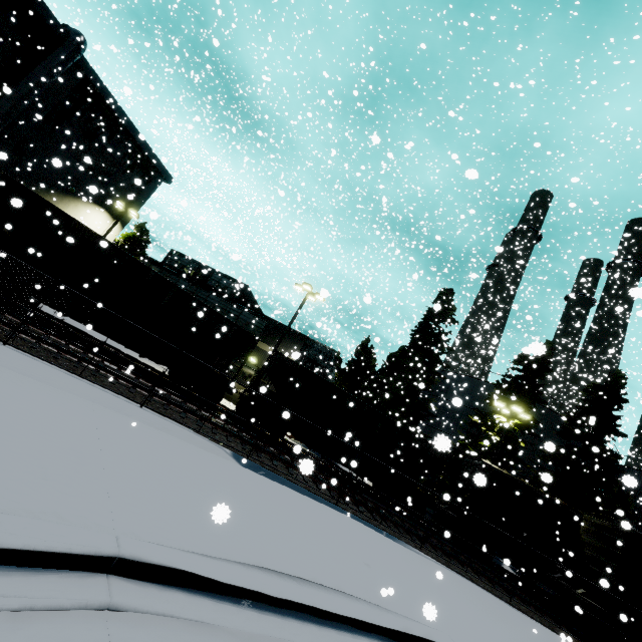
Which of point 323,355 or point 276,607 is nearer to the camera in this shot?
point 276,607

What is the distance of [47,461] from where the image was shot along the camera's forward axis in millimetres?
4426

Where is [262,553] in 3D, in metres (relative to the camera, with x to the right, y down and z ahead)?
(-0.98, 3.86, 5.34)

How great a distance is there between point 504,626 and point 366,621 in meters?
6.97

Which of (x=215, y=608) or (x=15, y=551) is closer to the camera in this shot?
(x=15, y=551)

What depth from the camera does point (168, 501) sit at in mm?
5234

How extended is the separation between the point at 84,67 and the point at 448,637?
116 ft

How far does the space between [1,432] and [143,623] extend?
3.30 metres

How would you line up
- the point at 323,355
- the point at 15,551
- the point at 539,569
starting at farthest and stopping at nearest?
the point at 323,355 → the point at 539,569 → the point at 15,551

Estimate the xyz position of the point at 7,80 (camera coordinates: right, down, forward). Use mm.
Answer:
(-20187, -15472, 20672)

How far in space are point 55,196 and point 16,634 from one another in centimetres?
3227

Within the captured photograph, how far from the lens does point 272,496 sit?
8.54m

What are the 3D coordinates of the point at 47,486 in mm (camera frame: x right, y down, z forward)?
(-3368, 2033, 3955)

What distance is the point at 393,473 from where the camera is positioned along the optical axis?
18125 millimetres

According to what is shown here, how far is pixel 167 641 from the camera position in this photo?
126 inches

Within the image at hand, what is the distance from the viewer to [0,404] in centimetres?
522

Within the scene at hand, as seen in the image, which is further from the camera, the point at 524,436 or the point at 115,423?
the point at 524,436

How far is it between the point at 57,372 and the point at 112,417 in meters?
3.03

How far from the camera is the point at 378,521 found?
44.1 feet

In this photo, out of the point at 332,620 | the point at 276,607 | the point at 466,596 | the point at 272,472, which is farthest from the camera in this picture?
the point at 272,472

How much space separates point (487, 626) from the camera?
8172mm

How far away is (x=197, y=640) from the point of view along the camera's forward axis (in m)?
3.41

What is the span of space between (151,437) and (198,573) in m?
4.52
